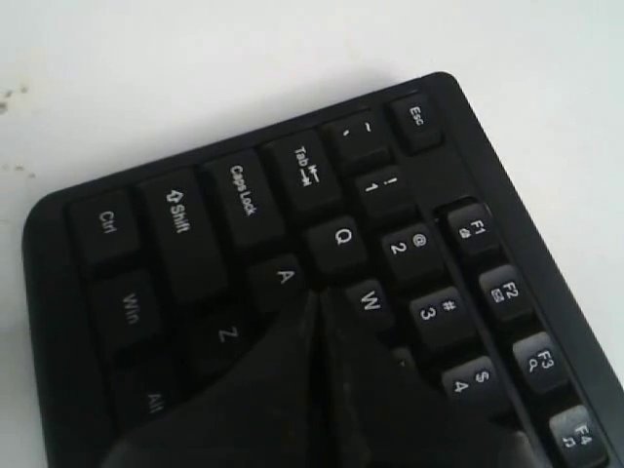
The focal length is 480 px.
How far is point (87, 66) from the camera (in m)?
0.169
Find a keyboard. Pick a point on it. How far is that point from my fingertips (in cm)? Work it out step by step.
Where the fingertips would meet: at (317, 349), depth ≈ 12.0 cm
Keyboard: at (163, 263), depth ≈ 13.0 cm
Ahead = object depth - fingertip depth = 13.0 - 12.0 = 1.0 cm
Right of the fingertips ≈ -4.1 cm
Down from the fingertips ≈ -2.0 cm
Straight-line distance = sqrt(ahead^2 + right^2 + down^2) = sqrt(1.0^2 + (-4.1)^2 + (-2.0)^2) = 4.7 cm
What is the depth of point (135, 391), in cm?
12.0
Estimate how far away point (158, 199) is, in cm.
13.5
